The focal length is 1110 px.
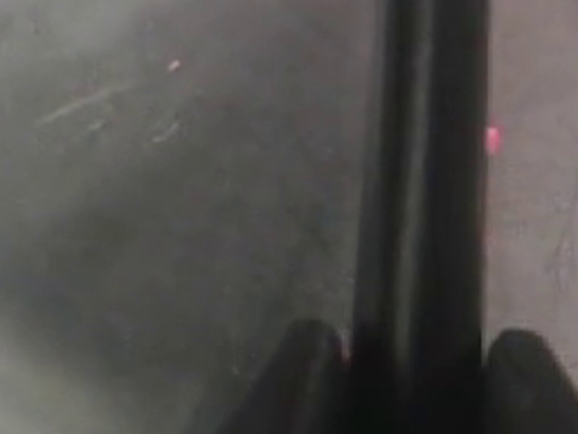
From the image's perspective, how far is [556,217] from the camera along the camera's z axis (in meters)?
0.166

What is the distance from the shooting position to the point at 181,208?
0.544 feet

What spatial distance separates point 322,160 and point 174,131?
22 mm

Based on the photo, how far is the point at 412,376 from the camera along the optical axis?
111 millimetres

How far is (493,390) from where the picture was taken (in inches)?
4.09

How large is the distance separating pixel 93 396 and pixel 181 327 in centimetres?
1.6

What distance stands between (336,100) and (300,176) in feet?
0.041

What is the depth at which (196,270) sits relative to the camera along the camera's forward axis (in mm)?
167

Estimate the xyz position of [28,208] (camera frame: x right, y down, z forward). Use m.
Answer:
(-0.037, -0.001, 0.165)

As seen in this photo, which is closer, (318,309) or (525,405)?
(525,405)

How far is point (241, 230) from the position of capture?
0.166 metres

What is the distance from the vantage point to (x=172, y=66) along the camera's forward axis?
6.43 inches

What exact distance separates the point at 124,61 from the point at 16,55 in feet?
0.048

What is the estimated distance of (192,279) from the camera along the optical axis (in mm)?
167

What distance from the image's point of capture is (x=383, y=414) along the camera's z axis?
0.327ft

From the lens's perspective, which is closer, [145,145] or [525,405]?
[525,405]

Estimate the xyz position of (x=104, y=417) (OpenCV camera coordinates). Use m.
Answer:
(-0.026, 0.029, 0.167)

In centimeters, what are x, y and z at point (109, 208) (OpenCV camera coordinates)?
(-2.6, -0.1, 16.5)
